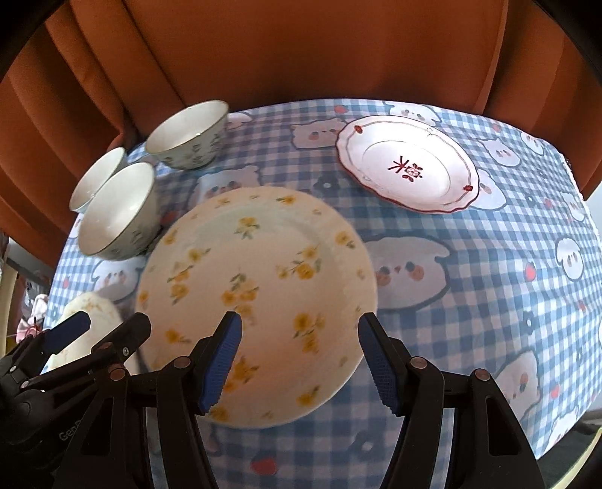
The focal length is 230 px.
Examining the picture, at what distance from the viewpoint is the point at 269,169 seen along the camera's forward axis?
272 millimetres

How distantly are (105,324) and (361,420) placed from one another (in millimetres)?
241

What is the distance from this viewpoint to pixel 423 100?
12.52 inches

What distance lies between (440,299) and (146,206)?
0.931 ft

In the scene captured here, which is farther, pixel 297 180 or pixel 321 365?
pixel 297 180

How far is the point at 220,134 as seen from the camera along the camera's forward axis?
0.806 feet

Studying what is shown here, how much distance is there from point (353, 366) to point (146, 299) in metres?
0.179

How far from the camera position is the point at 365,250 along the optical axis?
0.172 m

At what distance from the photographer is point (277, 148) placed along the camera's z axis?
292 mm

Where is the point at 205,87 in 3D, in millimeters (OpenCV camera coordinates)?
(-166, -300, 302)

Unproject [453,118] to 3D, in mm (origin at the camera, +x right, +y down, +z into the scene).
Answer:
(285, -258, 298)

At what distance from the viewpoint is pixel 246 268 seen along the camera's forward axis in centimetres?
20.4

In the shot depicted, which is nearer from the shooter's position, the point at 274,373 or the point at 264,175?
the point at 274,373

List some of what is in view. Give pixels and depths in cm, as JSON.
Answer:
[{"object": "round floral plate", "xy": [256, 286], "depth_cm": 19.6}, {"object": "red-patterned plate", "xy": [408, 166], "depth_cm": 24.5}]

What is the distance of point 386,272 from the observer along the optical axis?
0.197m

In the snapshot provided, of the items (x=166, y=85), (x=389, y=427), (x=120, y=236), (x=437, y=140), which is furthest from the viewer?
(x=166, y=85)

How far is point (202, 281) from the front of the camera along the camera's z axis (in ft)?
0.657

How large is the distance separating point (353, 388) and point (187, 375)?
5.37 inches
